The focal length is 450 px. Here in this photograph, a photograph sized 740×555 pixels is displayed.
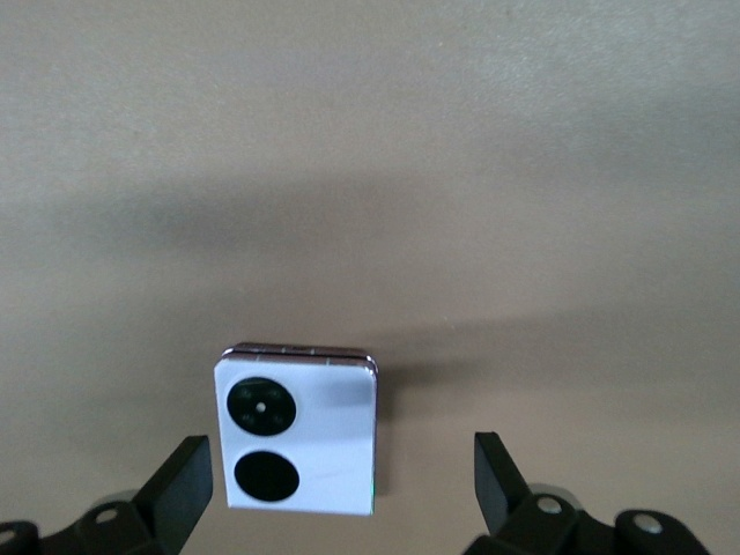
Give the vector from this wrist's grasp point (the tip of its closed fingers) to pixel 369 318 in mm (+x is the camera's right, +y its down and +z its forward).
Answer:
(9, -42, 39)

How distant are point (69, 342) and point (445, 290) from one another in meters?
0.183

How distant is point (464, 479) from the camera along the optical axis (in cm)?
22.6

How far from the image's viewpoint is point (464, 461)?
222 mm

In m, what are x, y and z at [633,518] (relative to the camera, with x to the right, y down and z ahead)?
(0.057, 0.052, 0.097)

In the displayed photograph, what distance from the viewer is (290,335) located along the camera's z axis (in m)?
0.208

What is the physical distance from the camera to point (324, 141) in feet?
0.595

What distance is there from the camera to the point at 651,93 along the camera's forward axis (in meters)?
0.168

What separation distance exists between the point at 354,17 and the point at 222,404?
169 mm

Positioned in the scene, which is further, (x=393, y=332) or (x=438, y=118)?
(x=393, y=332)

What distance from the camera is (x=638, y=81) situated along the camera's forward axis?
0.549 feet

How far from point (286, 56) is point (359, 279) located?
0.310 feet

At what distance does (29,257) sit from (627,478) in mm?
305

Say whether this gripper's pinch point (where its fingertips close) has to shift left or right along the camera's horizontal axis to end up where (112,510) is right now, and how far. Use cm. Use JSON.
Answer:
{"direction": "left", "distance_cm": 5.1}

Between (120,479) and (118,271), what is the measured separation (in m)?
0.118

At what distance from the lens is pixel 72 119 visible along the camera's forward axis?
0.185m

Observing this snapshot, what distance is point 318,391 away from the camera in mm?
197

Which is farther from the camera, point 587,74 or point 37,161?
point 37,161

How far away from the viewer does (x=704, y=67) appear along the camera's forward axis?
0.540 ft

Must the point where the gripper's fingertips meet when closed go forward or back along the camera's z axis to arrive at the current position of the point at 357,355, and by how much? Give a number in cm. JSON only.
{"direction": "forward", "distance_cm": 3.9}

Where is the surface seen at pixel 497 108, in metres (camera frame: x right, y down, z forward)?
(0.049, -0.067, 0.173)

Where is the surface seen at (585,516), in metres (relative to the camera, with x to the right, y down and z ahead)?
(0.049, 0.055, 0.103)

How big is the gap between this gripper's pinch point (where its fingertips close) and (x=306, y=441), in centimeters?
4.8

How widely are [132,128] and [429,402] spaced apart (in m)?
0.179
